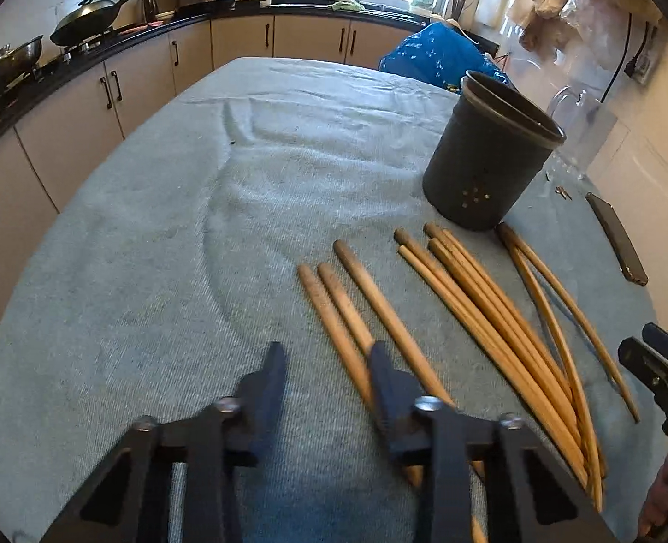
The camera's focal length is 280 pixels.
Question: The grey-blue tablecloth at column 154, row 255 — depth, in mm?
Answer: About 146 millimetres from the camera.

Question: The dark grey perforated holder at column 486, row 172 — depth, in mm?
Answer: About 157 millimetres from the camera.

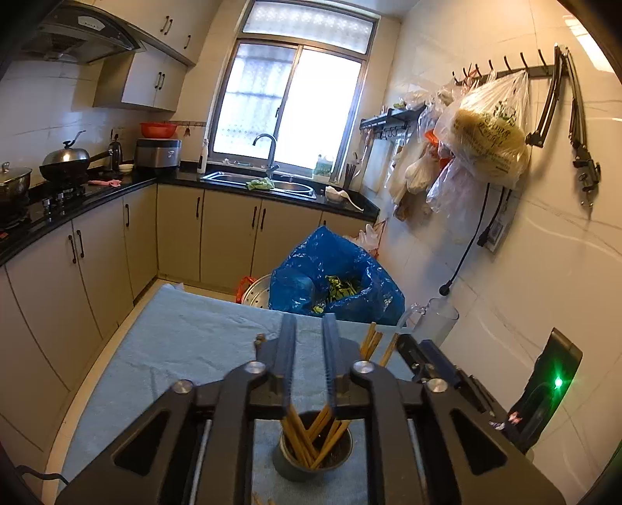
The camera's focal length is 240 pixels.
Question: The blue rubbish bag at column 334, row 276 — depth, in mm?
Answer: About 862 millimetres from the camera.

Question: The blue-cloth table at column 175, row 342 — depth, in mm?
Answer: About 381 millimetres from the camera.

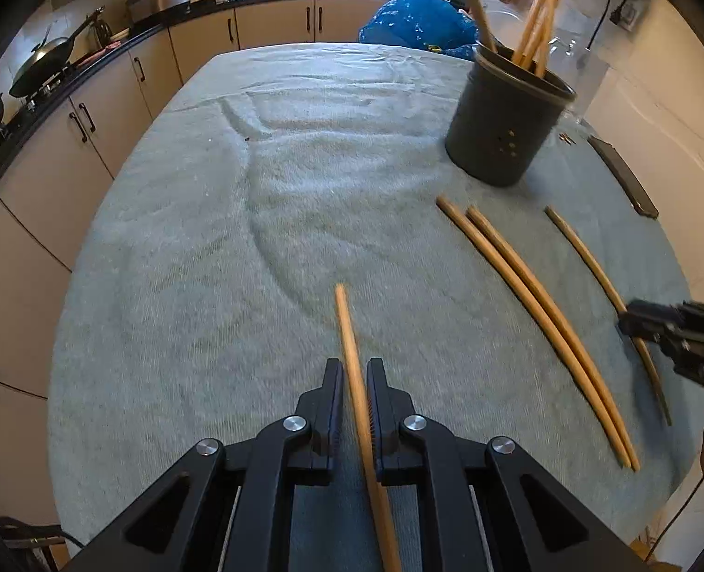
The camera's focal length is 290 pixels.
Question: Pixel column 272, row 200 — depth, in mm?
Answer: About 173 millimetres from the camera.

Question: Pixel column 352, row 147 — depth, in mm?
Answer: About 204 millimetres from the camera.

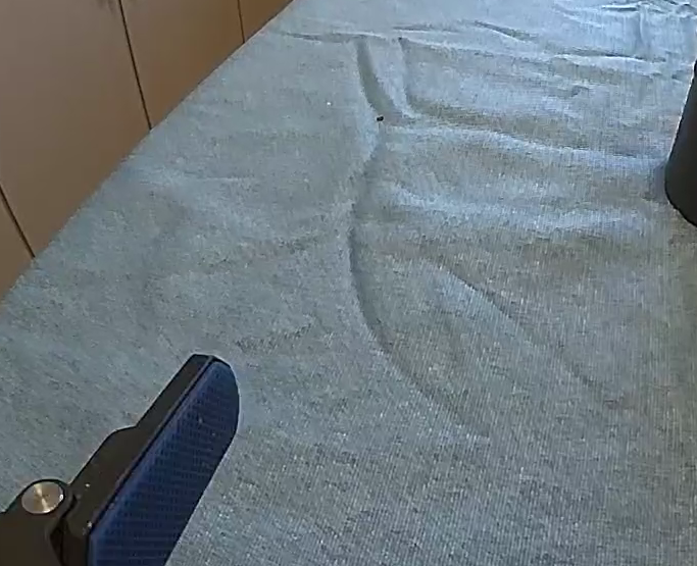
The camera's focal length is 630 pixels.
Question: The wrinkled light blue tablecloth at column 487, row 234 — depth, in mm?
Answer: About 288 millimetres from the camera.

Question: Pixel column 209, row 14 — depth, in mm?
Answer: About 1323 millimetres from the camera.

